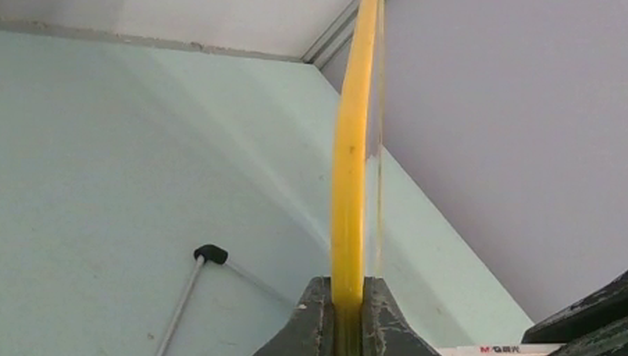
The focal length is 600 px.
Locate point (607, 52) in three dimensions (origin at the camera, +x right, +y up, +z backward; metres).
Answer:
(0.386, 0.165, -0.764)

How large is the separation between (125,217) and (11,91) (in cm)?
11.7

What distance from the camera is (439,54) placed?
0.869 metres

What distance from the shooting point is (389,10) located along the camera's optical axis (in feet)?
2.944

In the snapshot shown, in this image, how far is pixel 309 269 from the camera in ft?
1.678

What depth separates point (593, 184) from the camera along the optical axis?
0.790 m

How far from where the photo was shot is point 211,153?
1.775 ft

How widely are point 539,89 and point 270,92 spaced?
0.371m

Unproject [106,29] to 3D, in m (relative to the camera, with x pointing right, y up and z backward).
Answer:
(-0.190, 0.135, -0.575)

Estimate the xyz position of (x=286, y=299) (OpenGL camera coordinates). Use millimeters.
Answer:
(-20, -94, -460)

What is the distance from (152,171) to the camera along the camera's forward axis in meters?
0.464

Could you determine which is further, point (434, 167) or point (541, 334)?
point (434, 167)

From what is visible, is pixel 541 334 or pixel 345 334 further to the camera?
pixel 541 334

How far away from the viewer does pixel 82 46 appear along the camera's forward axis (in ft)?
1.706

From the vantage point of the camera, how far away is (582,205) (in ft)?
2.623

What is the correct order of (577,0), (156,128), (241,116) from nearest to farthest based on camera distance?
(156,128)
(241,116)
(577,0)

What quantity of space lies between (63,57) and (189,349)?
0.265 metres

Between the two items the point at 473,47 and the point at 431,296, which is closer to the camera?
the point at 431,296

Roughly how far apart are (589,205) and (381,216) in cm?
31.3

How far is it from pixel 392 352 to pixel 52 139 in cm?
37.5

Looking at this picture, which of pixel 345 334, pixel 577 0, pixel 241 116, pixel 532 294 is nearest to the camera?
pixel 345 334

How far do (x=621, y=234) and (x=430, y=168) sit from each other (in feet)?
0.931

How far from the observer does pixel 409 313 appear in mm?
579
